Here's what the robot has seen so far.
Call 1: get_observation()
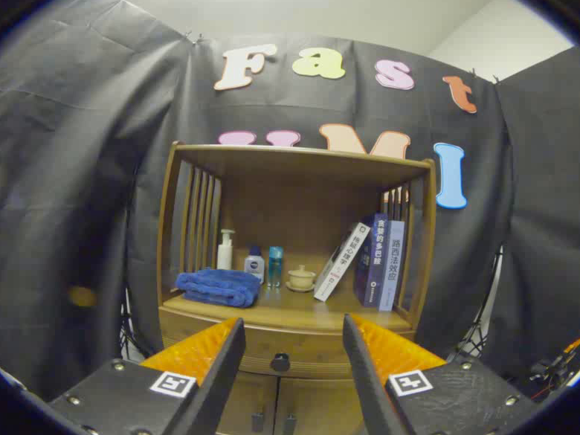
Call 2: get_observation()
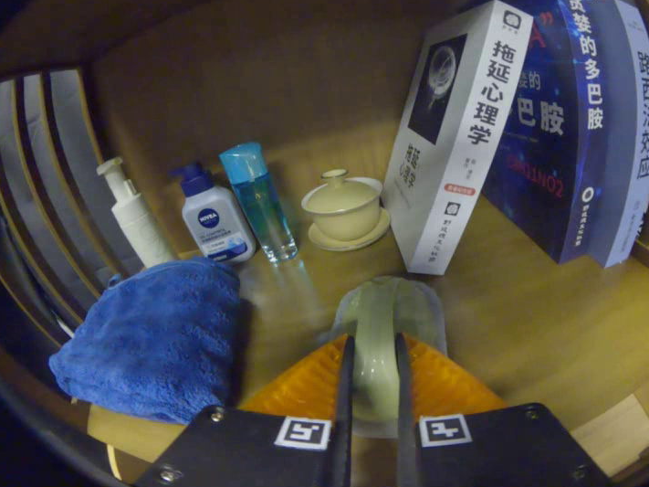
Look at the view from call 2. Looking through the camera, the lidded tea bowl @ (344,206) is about 27 cm away.
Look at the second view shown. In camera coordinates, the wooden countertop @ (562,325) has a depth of 15 cm.
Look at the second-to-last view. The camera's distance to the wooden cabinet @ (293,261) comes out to 79 cm.
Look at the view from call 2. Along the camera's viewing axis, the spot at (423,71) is 25 cm out.
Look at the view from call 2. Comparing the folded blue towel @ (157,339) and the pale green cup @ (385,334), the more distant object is the folded blue towel.
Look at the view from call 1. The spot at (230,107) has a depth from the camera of 92 cm.
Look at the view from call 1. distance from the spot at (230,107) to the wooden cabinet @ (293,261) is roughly 76 cm
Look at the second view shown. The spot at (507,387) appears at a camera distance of 13 cm.
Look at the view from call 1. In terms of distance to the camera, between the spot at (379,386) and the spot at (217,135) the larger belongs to the spot at (217,135).
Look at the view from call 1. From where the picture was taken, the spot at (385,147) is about 84 cm away.
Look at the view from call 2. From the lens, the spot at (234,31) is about 25 cm away.
